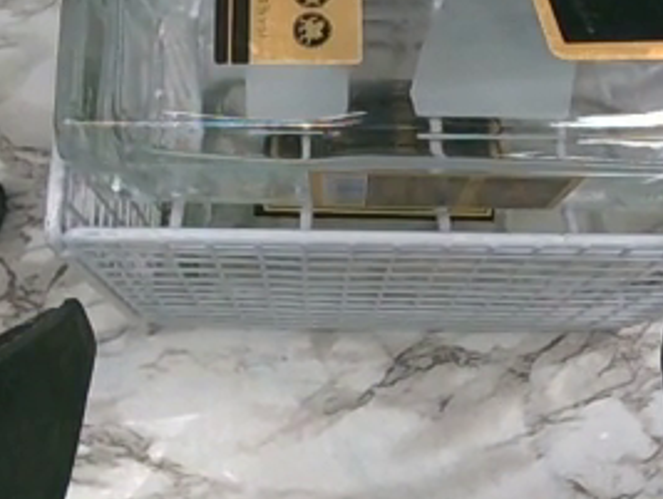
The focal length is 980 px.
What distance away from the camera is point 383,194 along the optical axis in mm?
269

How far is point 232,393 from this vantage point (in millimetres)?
400

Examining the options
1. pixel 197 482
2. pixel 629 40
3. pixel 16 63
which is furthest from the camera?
pixel 16 63

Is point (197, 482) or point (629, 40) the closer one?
point (629, 40)

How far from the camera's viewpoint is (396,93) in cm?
24.3

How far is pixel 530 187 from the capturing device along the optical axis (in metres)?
0.258

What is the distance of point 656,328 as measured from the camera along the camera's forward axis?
40.6 centimetres

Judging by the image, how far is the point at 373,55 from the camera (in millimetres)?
243

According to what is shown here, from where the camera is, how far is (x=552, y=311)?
350 millimetres

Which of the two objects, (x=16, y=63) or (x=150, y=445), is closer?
(x=150, y=445)

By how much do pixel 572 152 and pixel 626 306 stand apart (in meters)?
0.121

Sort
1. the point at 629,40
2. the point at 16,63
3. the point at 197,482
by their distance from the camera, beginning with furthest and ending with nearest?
the point at 16,63, the point at 197,482, the point at 629,40

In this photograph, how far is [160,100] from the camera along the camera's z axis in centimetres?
24.8

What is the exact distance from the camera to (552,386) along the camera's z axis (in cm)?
40.0

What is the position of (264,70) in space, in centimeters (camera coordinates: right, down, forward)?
(-1.6, -4.5, 24.4)

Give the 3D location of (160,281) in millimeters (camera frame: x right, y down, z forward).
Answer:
(-53, 10, 311)

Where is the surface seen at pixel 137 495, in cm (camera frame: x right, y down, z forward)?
(-7.5, 9.5, 39.1)

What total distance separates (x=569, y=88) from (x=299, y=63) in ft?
0.225

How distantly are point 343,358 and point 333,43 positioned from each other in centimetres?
18.7

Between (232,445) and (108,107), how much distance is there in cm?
18.5

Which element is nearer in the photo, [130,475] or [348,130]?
[348,130]

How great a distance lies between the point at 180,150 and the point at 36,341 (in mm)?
124
